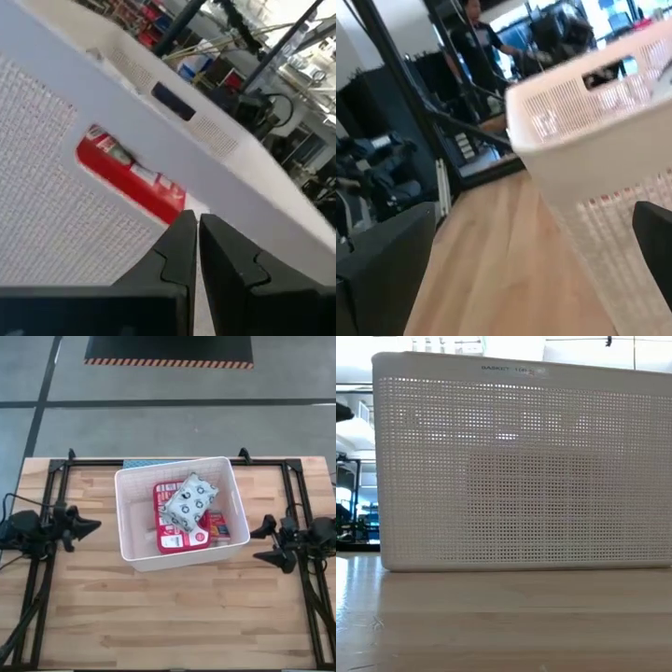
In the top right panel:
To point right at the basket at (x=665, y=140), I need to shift 4 centimeters to the right and 3 centimeters up.
